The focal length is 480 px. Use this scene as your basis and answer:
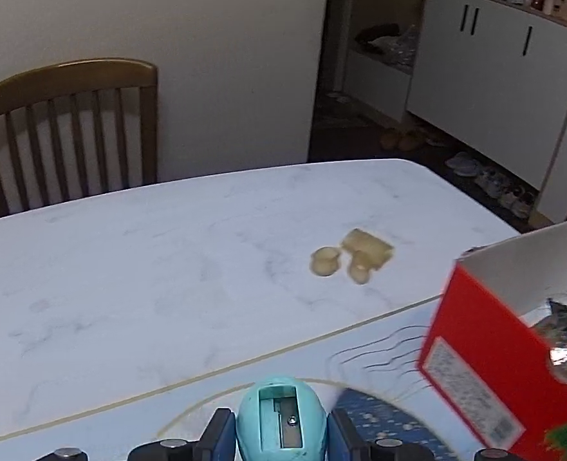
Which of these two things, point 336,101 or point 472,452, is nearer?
point 472,452

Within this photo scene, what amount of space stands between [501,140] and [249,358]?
2.231m

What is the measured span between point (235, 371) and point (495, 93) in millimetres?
2270

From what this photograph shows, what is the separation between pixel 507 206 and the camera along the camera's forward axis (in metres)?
2.247

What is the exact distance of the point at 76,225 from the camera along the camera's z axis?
50.9 cm

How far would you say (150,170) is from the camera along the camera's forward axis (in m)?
1.199

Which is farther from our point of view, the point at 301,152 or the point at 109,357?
the point at 301,152

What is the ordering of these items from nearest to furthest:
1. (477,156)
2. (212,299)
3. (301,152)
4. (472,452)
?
(472,452)
(212,299)
(301,152)
(477,156)

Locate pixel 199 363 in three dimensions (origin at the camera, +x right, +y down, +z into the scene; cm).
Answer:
(-6.6, 10.4, 36.7)

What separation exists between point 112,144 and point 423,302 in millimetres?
949

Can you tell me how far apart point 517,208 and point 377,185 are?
6.153ft

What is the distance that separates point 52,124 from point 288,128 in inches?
28.12

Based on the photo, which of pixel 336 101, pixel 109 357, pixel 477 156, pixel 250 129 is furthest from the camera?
pixel 336 101

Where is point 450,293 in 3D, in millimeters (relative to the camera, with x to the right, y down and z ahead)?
(120, 43, 330)

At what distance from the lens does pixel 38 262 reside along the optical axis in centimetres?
45.1

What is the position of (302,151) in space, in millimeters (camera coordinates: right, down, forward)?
(60, -258, 1560)

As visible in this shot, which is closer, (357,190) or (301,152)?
(357,190)

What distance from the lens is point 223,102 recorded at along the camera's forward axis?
4.344 ft

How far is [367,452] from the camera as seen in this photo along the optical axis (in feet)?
0.343

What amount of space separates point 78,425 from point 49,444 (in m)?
0.026

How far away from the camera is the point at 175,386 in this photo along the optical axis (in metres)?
0.345

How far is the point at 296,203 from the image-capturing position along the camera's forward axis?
1.913 ft

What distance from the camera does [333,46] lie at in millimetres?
3143
